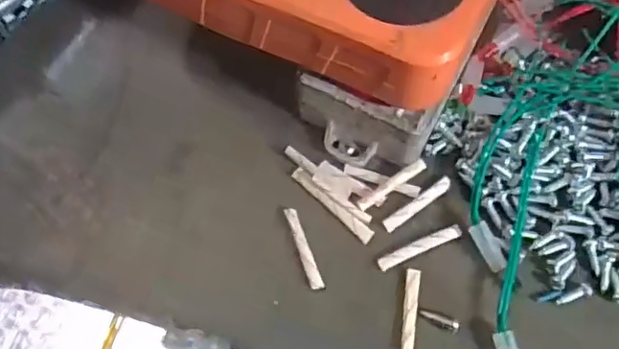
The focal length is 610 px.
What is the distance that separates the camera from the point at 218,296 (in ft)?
0.704

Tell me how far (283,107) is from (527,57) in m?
0.099

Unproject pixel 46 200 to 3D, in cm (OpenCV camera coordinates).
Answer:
(-9.8, 1.0, 22.6)

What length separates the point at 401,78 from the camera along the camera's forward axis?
18.4 cm

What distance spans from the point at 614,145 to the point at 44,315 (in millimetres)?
211

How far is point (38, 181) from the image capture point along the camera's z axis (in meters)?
0.230

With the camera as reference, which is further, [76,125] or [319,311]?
[76,125]

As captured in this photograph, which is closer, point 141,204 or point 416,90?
point 416,90

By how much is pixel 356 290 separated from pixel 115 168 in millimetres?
103

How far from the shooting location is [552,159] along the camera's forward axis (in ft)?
0.758

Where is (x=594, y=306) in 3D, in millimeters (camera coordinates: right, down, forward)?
(102, 47, 217)

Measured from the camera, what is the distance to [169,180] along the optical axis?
9.22 inches

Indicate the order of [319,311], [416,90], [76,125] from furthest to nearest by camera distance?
[76,125]
[319,311]
[416,90]

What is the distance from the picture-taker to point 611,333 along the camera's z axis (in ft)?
0.708

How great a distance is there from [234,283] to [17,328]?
7.1cm

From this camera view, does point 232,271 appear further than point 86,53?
No

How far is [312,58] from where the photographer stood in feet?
0.652

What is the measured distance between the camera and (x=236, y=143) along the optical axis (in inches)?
9.43

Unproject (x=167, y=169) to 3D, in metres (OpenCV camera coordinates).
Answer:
(-0.055, -0.002, 0.236)

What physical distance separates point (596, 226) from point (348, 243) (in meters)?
0.092

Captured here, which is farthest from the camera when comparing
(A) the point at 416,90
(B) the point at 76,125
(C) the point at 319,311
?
(B) the point at 76,125

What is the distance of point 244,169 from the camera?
0.778ft

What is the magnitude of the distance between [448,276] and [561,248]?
0.141ft
